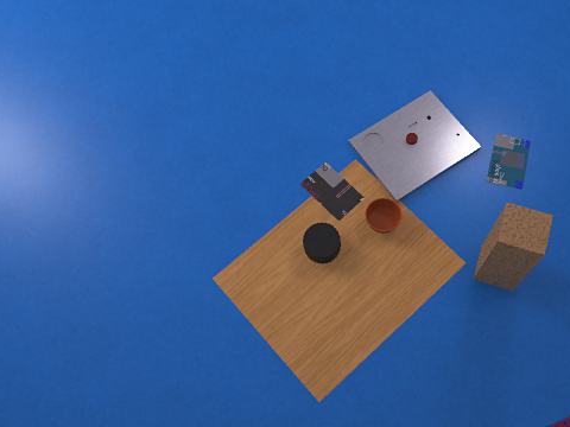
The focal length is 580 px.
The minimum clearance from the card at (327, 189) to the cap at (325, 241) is 0.8 in.
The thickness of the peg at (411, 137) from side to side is 0.7 in.
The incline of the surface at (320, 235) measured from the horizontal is 0°.
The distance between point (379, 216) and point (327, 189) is 3.6 in.
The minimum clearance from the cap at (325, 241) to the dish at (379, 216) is 1.7 in.
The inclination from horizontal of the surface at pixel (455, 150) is 0°.
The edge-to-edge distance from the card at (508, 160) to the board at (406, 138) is 0.7 in.
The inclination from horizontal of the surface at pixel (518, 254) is 89°.
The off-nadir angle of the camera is 24°.
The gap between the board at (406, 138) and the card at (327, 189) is 1.4 in.
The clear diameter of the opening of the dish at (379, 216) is 1.9 in.
